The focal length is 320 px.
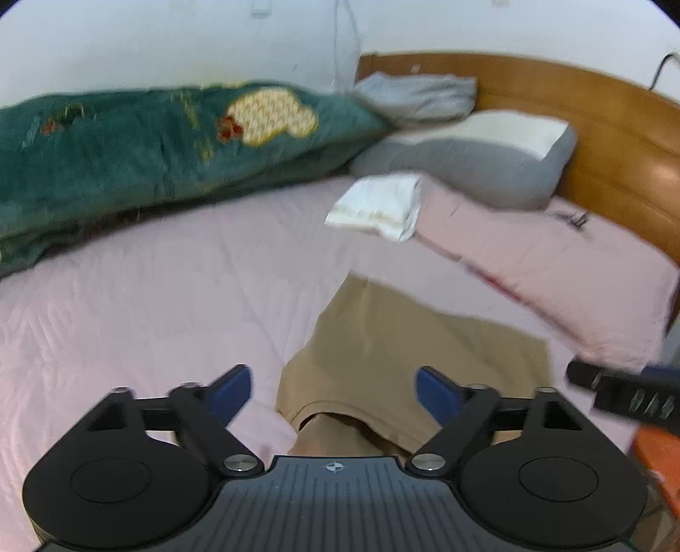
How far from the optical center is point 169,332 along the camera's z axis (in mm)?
367

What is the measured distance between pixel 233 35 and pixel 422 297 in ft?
4.011

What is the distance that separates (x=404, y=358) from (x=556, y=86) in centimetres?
82.1

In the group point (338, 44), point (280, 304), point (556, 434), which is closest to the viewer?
point (556, 434)

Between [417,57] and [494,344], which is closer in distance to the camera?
[494,344]

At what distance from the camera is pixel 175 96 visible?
2.024 feet

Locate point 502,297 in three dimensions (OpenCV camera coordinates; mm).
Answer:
(259, 5, 442)

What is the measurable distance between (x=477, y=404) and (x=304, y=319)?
0.322 metres

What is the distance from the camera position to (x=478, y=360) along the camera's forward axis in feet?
0.941

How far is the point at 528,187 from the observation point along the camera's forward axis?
506 mm

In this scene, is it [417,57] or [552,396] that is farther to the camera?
[417,57]

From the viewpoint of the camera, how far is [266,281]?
0.467m

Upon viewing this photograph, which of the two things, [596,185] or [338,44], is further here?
[338,44]

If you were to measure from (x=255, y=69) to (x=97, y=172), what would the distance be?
873mm

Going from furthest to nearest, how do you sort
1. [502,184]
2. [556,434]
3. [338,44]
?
[338,44]
[502,184]
[556,434]

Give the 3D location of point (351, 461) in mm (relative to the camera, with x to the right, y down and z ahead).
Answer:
(4, 36, 62)

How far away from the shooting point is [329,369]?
0.290 metres

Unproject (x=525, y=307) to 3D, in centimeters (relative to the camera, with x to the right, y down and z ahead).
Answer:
(28.9, 1.9, 41.9)

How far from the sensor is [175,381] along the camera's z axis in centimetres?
30.5

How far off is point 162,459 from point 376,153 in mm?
921

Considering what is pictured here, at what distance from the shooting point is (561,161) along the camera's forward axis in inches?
20.69

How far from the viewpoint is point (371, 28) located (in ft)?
3.413

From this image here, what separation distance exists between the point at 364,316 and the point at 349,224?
32.7 centimetres
